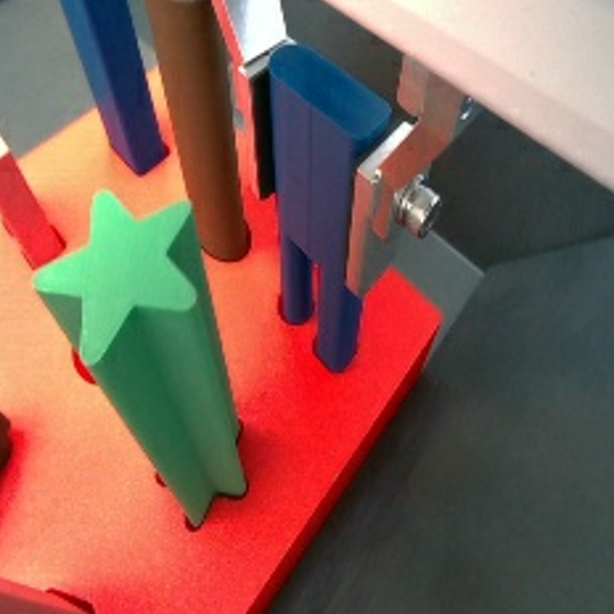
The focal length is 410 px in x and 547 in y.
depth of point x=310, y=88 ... 11.7 cm
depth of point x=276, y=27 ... 12.8 cm
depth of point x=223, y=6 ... 11.8 cm
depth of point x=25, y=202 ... 18.6 cm
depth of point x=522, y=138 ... 23.1 cm
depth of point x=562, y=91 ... 6.1 cm
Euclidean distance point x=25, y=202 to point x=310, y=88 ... 14.8 cm
